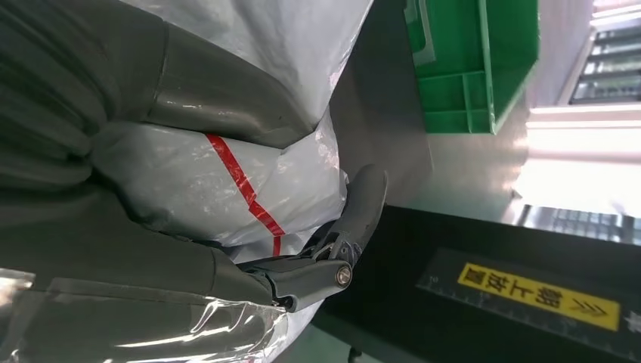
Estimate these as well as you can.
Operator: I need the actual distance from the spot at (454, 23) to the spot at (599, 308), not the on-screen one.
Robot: 0.330 m
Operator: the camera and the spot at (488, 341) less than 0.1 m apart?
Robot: no
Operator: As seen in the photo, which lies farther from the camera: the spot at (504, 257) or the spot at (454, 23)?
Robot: the spot at (454, 23)
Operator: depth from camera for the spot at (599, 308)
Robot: 0.207 m
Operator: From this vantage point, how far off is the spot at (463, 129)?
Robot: 0.438 m
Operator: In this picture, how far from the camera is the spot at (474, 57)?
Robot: 0.391 m
